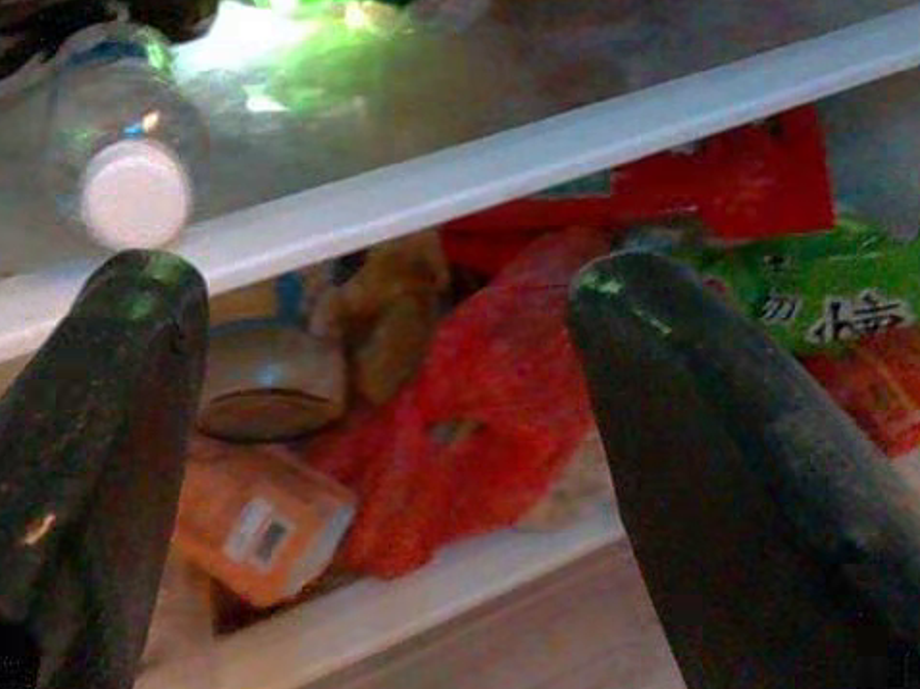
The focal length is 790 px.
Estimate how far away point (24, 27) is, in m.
0.39
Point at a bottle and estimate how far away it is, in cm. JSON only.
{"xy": [126, 135], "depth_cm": 23.0}
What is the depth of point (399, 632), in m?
0.35
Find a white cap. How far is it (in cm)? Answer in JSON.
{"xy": [133, 187], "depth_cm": 21.4}
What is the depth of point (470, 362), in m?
0.35
